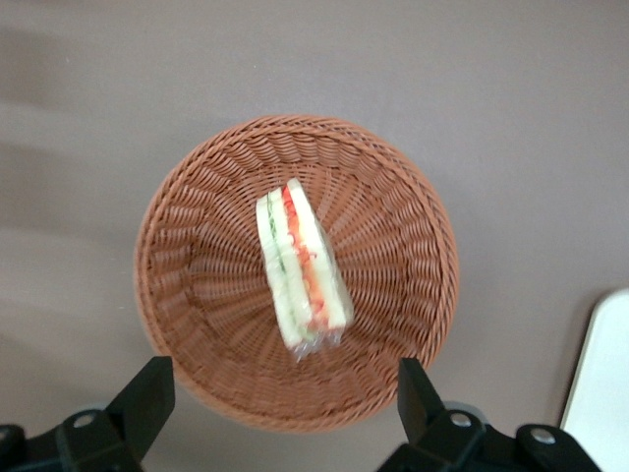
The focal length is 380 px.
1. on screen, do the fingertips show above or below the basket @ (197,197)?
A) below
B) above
A
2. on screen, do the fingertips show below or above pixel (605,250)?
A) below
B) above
A
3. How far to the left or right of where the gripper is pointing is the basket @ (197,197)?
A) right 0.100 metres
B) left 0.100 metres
B
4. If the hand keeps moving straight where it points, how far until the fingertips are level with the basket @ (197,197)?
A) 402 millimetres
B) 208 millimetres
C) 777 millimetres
B
